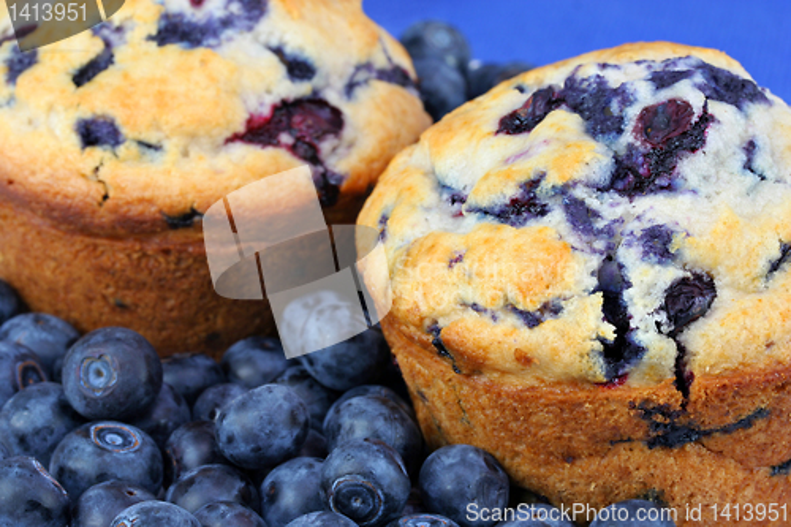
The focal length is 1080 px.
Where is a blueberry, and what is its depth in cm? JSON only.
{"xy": [106, 458], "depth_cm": 15.5}
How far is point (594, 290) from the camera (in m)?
0.149
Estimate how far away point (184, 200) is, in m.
0.177
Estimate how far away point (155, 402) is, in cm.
16.7
